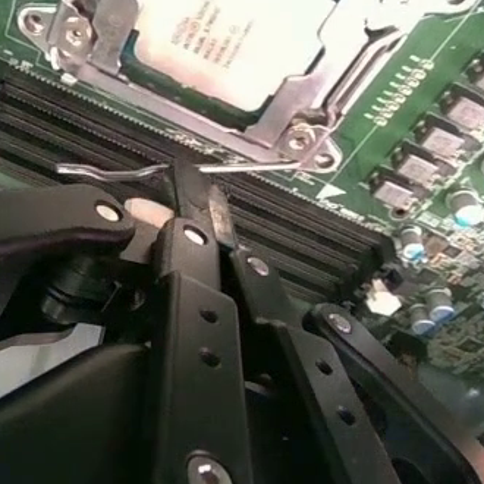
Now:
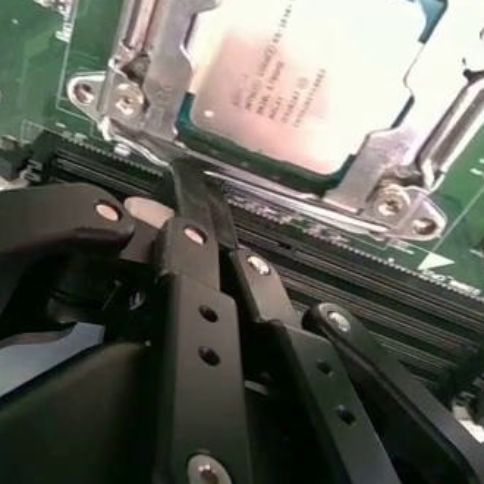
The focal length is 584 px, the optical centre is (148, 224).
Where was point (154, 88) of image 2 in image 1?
[103, 23]
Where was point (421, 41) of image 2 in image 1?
[334, 0]
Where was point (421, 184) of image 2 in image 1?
[325, 123]
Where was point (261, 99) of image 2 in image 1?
[198, 40]
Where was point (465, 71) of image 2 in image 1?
[366, 29]
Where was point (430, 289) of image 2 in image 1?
[325, 215]
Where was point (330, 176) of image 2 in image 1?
[252, 113]
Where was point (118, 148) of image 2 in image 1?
[63, 78]
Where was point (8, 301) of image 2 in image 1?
on the gripper
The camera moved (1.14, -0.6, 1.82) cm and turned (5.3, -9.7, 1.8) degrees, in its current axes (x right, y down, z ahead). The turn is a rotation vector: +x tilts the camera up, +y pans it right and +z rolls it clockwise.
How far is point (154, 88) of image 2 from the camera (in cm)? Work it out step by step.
Same point in image 1: (103, 23)
Lens distortion: small
Without the rotation = (103, 23) rotated by (-5.3, 9.7, -1.8) degrees = (197, 82)
Disparity in x = 197 - 154 = 43 px
Pixels from centre = 197 - 148 = 49 px
Depth = (focal length * move right - pixels from centre * move ahead) / disparity = (584 * 1.14 - 49 * 1.82) / 43 = (665.76 - 89.18) / 43 = 576.58 / 43 = 13.4 cm
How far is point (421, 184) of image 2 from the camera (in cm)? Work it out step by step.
Same point in image 1: (325, 123)
Lens distortion: small
Without the rotation = (325, 123) rotated by (-5.3, 9.7, -1.8) degrees = (434, 166)
Disparity in y = 166 - 184 = -18 px
Pixels from centre = 166 - 224 = -58 px
Depth = (focal length * move down - pixels from centre * move ahead) / disparity = (584 * (-0.6) - (-58) * 1.82) / (-18) = (-350.4 - (-105.56)) / (-18) = -244.84 / (-18) = 13.6 cm
